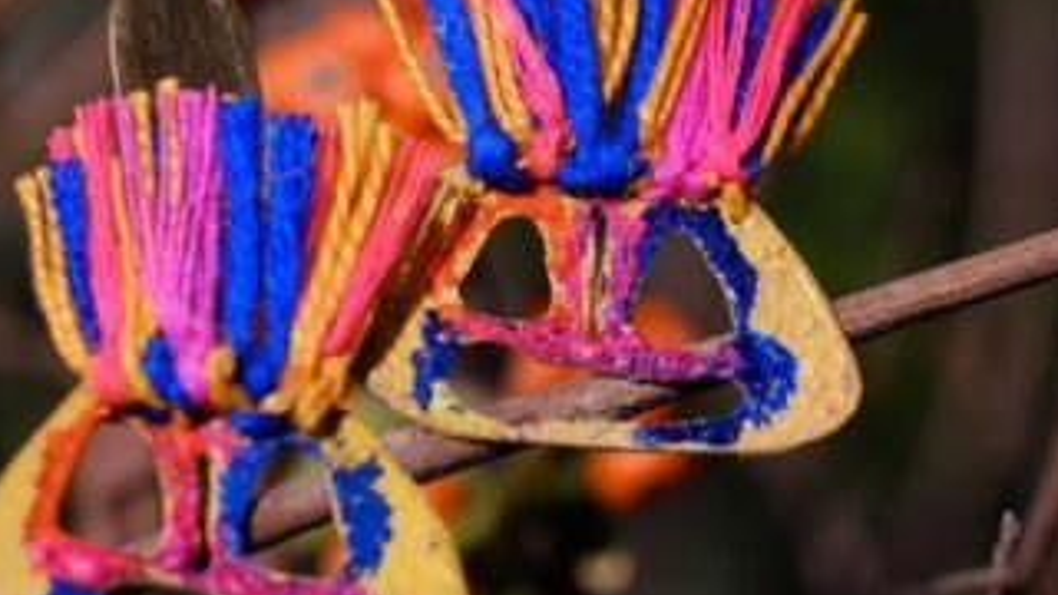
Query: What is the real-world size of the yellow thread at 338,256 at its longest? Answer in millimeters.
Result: 22 millimeters
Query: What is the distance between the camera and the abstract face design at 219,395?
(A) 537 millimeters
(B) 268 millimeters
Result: (B)
